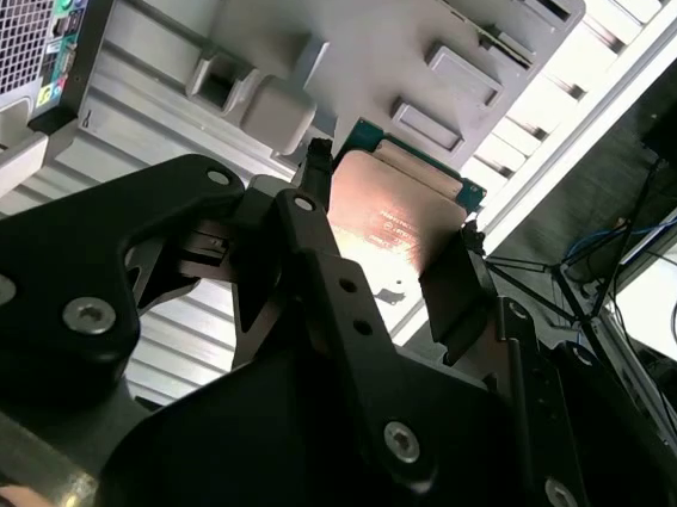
Prompt: Of the two, the point at (343, 25) and the cpu seen at (393, 229), which is closest to the camera?
Response: the cpu seen at (393, 229)

Prompt: Find the depth of the point at (512, 81).
Response: 34 centimeters

Prompt: Find the depth of the point at (555, 166).
Response: 38 centimeters

